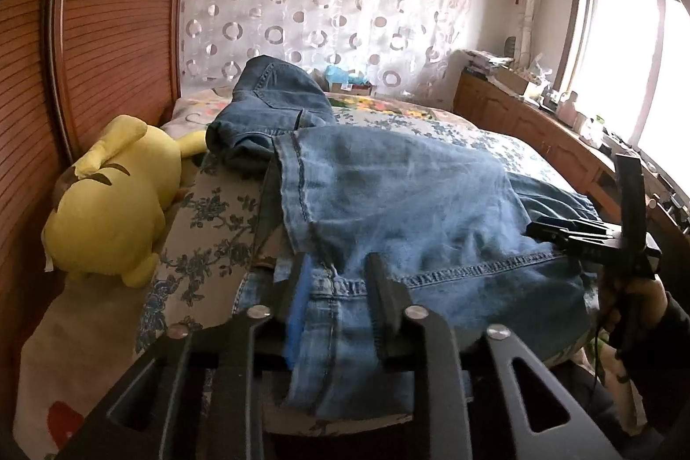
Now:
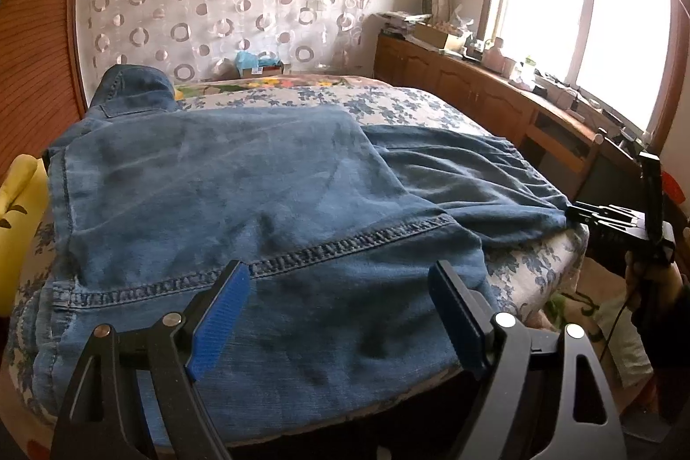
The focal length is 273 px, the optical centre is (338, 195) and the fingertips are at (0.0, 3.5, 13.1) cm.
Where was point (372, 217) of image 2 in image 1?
[530, 244]
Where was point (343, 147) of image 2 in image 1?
[499, 189]
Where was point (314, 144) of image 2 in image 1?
[488, 184]
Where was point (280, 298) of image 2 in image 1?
[497, 290]
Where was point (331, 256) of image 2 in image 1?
[521, 265]
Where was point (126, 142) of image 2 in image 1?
[361, 147]
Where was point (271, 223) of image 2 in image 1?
[482, 239]
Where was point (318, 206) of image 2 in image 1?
[502, 231]
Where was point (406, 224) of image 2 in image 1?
[551, 251]
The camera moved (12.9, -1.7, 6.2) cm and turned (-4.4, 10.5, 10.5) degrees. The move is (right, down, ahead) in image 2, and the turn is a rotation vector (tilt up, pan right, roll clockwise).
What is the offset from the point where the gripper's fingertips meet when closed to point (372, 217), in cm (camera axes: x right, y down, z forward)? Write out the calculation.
Same point in image 1: (530, 244)
Lens distortion: too large to triangulate
Estimated depth ≈ 18.8 cm
Right of the camera = (x - centre x) · depth / focal length = (372 - 338) · 18.8 / 273 = 2.3 cm
Down from the camera = (y - centre y) · depth / focal length = (217 - 195) · 18.8 / 273 = 1.5 cm
Offset = (right, down, depth) - fingertips = (2.3, 1.5, 18.8) - (0.0, 3.5, 13.1) = (2.3, -2.0, 5.7) cm
Between the fingers? no
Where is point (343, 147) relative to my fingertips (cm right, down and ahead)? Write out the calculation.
Same point in image 1: (499, 189)
Lens distortion: too large to triangulate
Estimated depth ≈ 24.0 cm
Right of the camera = (x - centre x) · depth / focal length = (343 - 338) · 24.0 / 273 = 0.4 cm
Down from the camera = (y - centre y) · depth / focal length = (147 - 195) · 24.0 / 273 = -4.2 cm
Offset = (right, down, depth) - fingertips = (0.4, -4.2, 24.0) - (0.0, 3.5, 13.1) = (0.4, -7.7, 10.9) cm
Between the fingers? no
